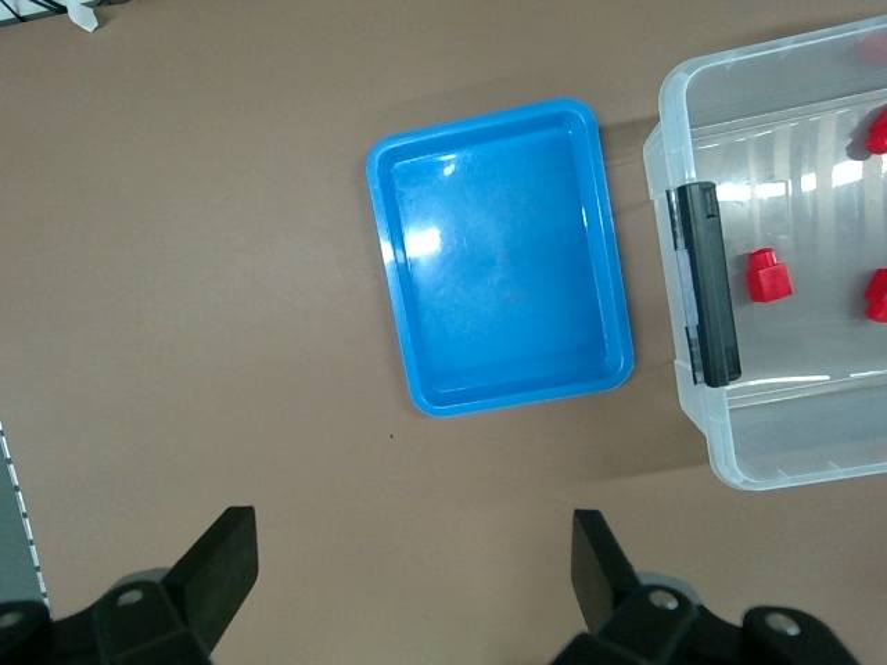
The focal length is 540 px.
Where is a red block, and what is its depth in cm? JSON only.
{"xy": [768, 276], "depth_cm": 58.3}
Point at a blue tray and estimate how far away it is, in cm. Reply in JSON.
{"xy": [491, 204], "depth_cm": 63.6}
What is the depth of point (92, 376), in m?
0.703
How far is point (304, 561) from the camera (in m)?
0.711
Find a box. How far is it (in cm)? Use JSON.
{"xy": [758, 162], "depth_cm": 60.6}
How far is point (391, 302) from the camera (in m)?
0.660
